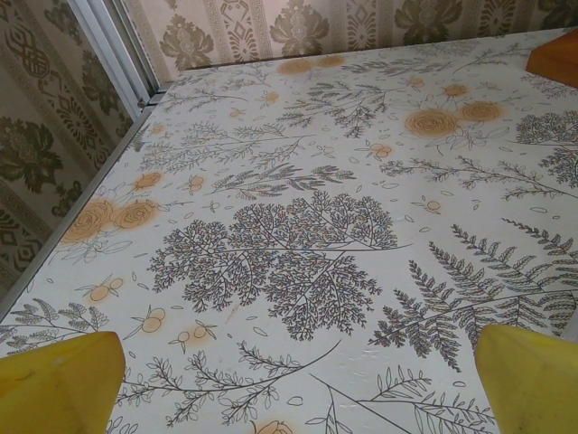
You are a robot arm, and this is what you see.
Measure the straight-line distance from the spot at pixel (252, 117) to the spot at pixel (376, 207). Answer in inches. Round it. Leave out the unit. 6
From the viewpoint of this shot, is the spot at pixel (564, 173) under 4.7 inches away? no
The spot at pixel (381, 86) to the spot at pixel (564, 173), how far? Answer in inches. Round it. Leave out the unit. 7
